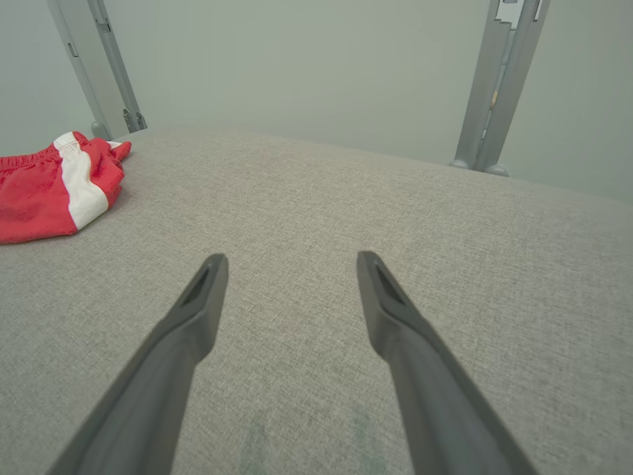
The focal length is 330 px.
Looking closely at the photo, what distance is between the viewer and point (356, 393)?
16.4 centimetres

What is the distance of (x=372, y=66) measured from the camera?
0.62 meters

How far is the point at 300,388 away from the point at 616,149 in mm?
628

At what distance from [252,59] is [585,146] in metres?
0.65

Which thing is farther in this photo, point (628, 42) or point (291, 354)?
point (628, 42)

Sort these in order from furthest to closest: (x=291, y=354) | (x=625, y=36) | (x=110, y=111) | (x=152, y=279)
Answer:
1. (x=110, y=111)
2. (x=625, y=36)
3. (x=152, y=279)
4. (x=291, y=354)

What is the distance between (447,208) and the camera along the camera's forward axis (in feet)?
0.94

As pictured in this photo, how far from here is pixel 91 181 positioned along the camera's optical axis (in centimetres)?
29.4

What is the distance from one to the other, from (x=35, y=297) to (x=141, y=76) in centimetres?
94.1

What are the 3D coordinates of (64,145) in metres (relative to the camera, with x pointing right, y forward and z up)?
(-0.277, 0.326, 0.102)

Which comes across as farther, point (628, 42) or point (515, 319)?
point (628, 42)

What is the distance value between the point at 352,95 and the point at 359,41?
0.10m

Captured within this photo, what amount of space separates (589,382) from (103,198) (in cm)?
37.0

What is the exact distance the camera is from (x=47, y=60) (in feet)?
2.51

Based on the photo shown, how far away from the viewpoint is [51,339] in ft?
0.64

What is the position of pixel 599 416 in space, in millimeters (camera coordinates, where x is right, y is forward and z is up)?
(127, 154, -81)

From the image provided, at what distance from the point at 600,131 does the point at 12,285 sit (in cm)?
76.5

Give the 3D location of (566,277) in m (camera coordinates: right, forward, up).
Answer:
(0.159, 0.220, -0.025)

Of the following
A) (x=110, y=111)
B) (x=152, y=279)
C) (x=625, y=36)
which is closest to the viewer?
(x=152, y=279)

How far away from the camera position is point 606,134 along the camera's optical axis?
1.718 feet

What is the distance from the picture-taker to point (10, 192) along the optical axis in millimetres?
273

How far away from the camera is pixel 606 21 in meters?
0.45
